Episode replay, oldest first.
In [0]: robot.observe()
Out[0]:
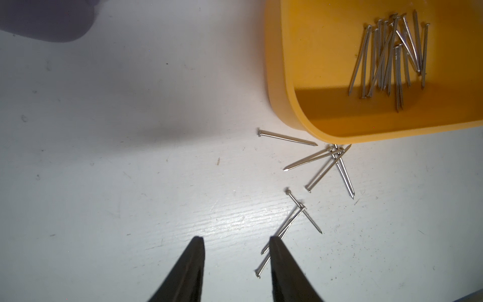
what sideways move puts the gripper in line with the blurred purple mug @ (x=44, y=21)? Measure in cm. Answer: left by 11.8 cm
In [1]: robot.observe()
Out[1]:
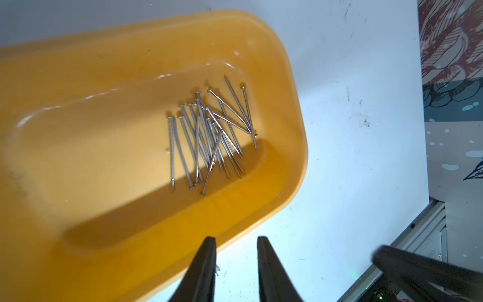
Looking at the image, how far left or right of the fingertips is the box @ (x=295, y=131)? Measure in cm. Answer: right by 5.6 cm
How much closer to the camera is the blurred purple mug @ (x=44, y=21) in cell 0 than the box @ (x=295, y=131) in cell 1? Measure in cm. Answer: 6.5 cm
